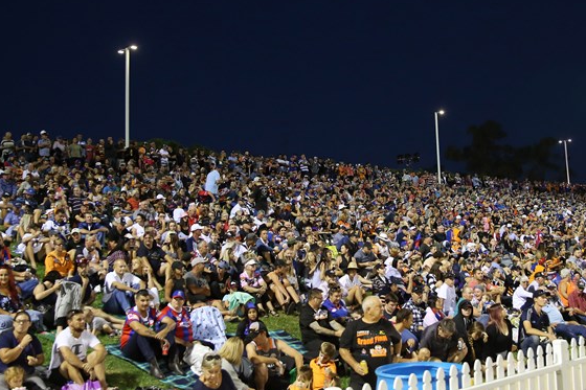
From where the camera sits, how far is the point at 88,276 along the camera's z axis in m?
12.1

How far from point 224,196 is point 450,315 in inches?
421

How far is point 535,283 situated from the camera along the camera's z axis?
1400 cm

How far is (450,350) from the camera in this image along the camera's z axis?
9137 millimetres

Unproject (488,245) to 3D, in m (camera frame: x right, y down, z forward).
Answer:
(6.63, 1.71, 22.57)

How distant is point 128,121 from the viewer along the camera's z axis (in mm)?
29144

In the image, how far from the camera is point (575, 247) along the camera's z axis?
22.6 metres

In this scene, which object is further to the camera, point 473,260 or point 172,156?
point 172,156

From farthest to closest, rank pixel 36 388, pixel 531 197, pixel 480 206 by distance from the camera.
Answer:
pixel 531 197 > pixel 480 206 > pixel 36 388

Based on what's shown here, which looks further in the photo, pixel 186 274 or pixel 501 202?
pixel 501 202

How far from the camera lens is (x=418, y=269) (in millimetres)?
15629

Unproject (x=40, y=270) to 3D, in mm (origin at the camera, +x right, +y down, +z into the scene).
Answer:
(-4753, 1418, 13195)

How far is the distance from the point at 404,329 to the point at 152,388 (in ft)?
12.8

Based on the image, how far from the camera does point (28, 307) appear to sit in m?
10.5

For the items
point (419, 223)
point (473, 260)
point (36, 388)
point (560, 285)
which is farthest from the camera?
point (419, 223)

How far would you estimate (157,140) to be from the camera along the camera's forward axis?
41216 mm

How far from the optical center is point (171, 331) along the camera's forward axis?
30.3 ft

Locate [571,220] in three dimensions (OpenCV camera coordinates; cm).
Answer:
(1407, 128, 3321)

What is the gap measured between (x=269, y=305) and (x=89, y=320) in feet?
15.2

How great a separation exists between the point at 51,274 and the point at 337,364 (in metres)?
5.00

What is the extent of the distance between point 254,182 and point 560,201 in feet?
81.6

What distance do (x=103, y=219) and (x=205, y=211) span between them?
9.21ft

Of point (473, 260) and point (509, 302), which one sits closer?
point (509, 302)
